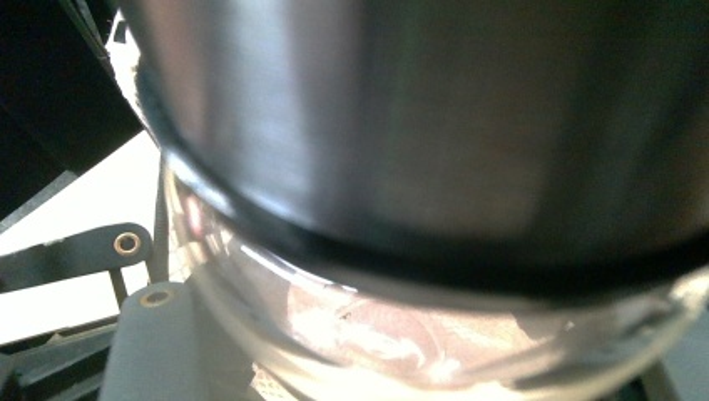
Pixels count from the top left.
**Question:** What is the depth value of the surface at (96, 199)? A rough figure will do.
**Answer:** 0.38m

**Question:** camera to the surface at (44, 236) distance pls
A rough figure will do.
**Answer:** 0.35m

**Question:** How far is the surface at (96, 199) to the surface at (44, 236)? A rough figure will do.
**Answer:** 0.05m

